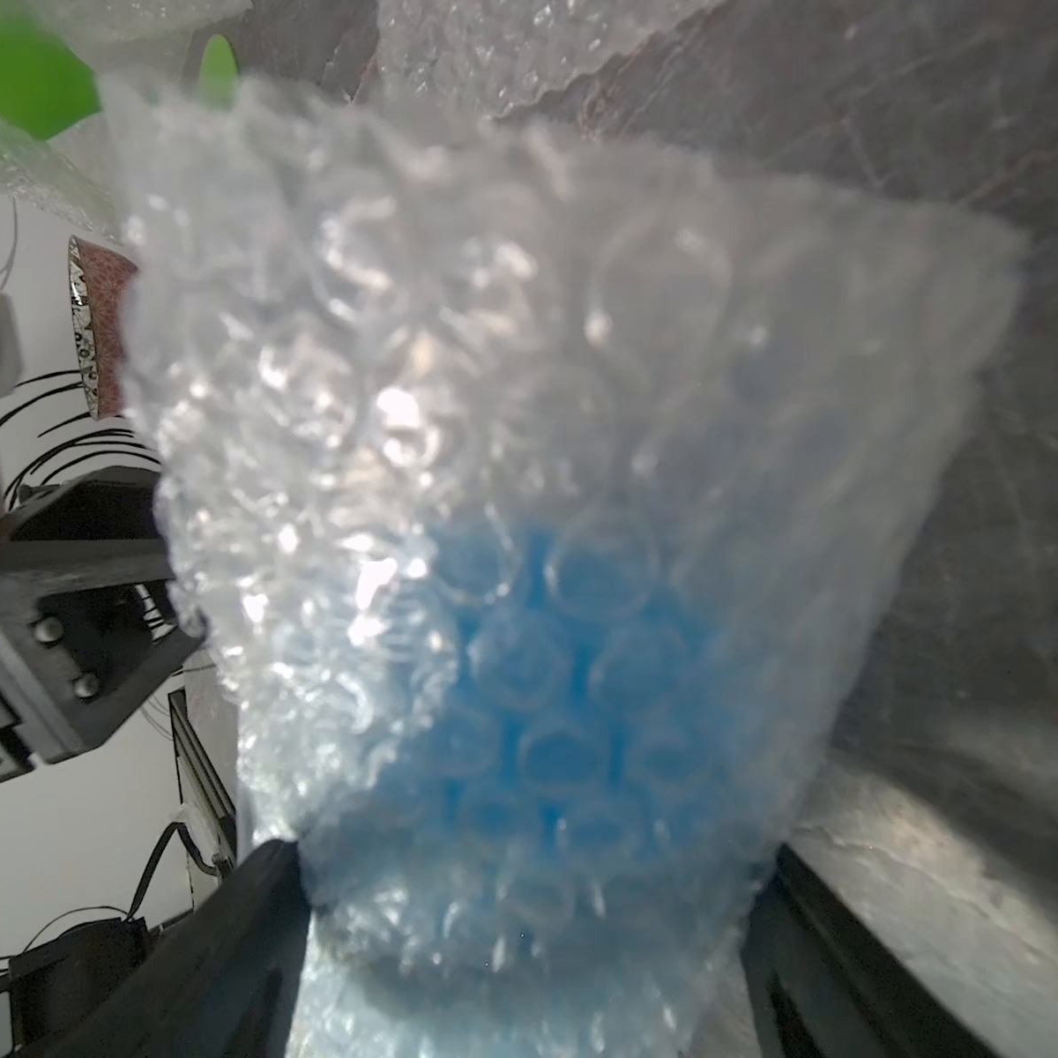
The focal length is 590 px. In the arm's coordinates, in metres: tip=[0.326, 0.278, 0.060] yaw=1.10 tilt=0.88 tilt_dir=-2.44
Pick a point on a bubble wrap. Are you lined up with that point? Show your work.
Bubble wrap: at (476, 53)
Going straight down, the gripper lands at: (708, 747)
Error right in the picture ≈ -0.070 m
Error up in the picture ≈ 0.152 m
Picture right, in the arm's axes = (cos(yaw), sin(yaw)) = (cos(1.10), sin(1.10)) = (0.454, 0.891)
Picture up, in the arm's axes = (-sin(yaw), cos(yaw)) = (-0.891, 0.454)
Move = error right · picture right + error up · picture up = -0.070 · (0.454, 0.891) + 0.152 · (-0.891, 0.454) = (-0.167, 0.007) m
New position = tip + move = (0.326, 0.278) + (-0.167, 0.007) = (0.159, 0.285) m
Distance to move = √((-0.167)² + 0.007²) = 0.167 m
Lined up (within 0.02 m)? 0.167 ≥ 0.02, so no
